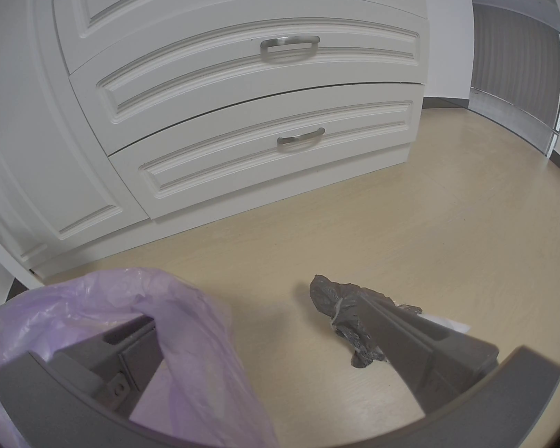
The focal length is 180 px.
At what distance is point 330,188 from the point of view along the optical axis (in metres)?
0.487

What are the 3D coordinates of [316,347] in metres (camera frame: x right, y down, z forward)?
(0.057, 0.188, 0.242)

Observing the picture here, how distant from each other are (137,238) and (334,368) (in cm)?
54.6

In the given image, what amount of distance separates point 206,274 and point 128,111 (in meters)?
0.355

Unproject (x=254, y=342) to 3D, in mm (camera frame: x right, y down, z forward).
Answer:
(-39, 191, 259)

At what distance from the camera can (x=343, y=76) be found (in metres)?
0.284

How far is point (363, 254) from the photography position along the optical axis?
1.109 feet

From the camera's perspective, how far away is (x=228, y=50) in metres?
0.207

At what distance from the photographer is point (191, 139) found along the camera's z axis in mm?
295

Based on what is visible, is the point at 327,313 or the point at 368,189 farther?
the point at 368,189

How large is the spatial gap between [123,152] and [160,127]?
0.098m

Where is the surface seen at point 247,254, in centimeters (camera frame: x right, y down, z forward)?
(-6.9, 6.6, 38.2)

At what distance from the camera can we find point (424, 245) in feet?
1.054

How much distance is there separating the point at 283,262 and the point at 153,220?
0.345 m

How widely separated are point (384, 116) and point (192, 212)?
0.548m

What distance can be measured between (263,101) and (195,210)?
0.297 m

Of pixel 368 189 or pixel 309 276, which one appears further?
pixel 368 189

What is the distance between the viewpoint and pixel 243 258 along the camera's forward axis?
1.232 feet

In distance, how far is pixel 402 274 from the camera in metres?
0.293

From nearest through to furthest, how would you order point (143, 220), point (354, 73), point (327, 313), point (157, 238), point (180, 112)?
point (327, 313) → point (180, 112) → point (354, 73) → point (143, 220) → point (157, 238)

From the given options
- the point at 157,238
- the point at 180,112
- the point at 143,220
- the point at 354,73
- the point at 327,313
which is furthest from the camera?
the point at 157,238

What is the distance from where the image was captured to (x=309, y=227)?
0.407 metres

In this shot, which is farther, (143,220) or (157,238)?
(157,238)
